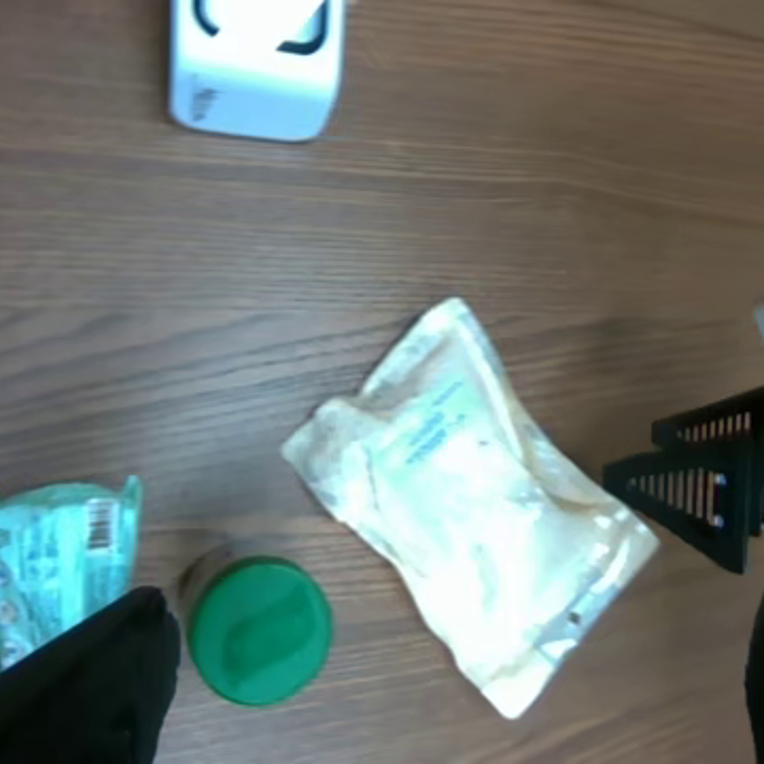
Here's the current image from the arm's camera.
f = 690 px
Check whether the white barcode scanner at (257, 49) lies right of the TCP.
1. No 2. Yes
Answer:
1
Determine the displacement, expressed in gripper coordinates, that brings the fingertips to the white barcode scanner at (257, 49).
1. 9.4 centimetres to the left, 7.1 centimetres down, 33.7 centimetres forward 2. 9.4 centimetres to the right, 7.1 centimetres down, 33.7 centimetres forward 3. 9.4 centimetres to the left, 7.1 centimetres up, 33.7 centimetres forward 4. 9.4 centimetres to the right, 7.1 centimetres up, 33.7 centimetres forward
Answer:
3
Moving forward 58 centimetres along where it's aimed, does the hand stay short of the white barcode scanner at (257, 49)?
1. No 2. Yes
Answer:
1
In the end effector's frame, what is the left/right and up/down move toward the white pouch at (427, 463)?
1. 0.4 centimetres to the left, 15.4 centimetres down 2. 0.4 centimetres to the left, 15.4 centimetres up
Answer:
1
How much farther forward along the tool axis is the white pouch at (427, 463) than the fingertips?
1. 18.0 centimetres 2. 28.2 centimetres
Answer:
2
